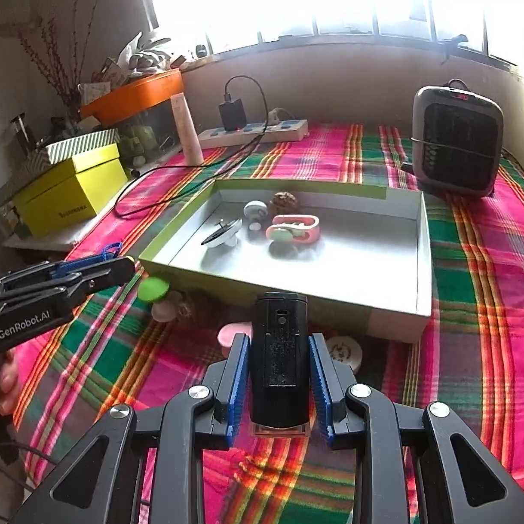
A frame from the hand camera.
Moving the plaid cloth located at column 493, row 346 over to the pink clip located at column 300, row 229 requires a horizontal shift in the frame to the left.
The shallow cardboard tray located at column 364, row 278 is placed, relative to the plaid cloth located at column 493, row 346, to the left in this shot.
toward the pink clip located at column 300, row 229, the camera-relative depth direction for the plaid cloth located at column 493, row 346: farther
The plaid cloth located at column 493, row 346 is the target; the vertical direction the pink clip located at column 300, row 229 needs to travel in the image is down.
